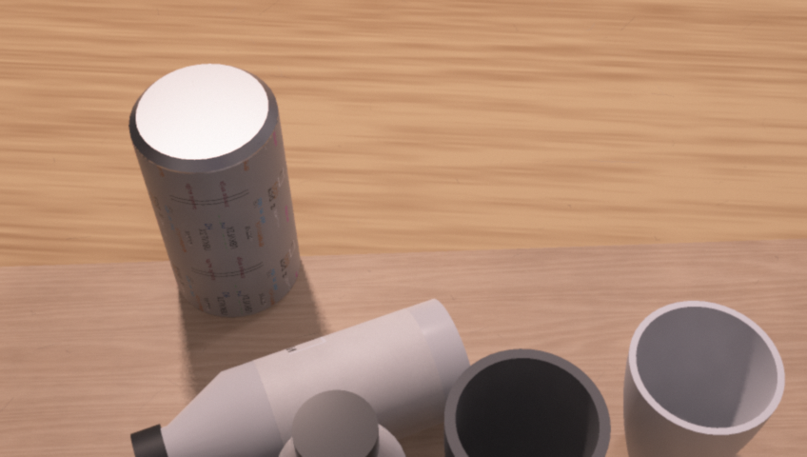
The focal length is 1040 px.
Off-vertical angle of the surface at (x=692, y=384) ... 11°
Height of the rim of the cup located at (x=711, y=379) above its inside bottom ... 7.6 cm
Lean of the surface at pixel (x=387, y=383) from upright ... 58°
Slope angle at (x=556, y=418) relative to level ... 84°
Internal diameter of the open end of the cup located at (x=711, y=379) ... 5.7 cm
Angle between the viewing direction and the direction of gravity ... 38°
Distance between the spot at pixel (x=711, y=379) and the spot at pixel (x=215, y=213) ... 23.6 cm
